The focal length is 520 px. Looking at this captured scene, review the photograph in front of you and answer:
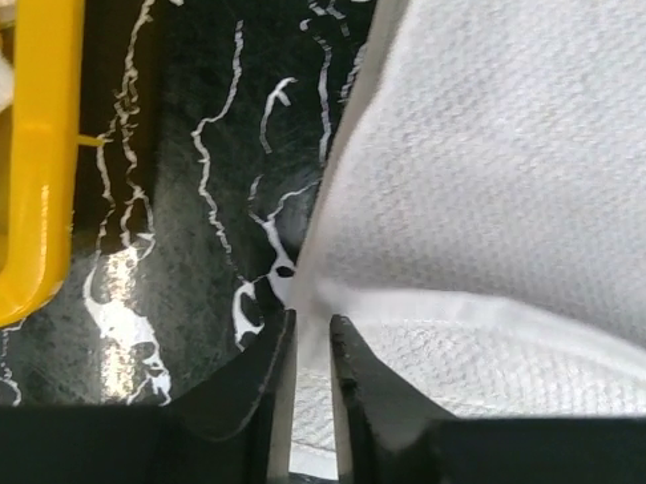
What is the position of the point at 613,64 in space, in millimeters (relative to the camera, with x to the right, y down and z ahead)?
(113, -69, 204)

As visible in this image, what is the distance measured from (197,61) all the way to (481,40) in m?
0.103

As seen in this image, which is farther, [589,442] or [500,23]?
[500,23]

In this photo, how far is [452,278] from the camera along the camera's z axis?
0.205 metres

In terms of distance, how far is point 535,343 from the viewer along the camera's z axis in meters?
0.208

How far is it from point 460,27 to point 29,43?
14.0cm

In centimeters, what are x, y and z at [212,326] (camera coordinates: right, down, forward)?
(-4.2, 3.2, 19.7)

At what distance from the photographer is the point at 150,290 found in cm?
19.2

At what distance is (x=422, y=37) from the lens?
7.46 inches

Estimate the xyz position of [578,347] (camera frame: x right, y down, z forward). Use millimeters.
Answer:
(106, 44, 212)

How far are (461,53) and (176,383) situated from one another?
164mm

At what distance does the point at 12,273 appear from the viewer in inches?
4.94

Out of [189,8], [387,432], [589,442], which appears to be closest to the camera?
[589,442]

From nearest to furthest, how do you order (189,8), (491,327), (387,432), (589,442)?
(589,442) → (387,432) → (189,8) → (491,327)

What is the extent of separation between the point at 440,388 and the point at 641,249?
0.337ft

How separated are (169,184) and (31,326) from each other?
73 mm

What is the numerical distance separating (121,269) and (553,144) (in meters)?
0.170

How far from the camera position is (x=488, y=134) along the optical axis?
0.197 metres

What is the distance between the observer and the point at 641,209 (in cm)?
21.3

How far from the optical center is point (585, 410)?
0.703ft

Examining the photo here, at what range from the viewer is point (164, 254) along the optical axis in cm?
19.1

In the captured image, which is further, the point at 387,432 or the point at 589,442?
the point at 387,432

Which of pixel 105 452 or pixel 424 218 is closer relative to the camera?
pixel 105 452
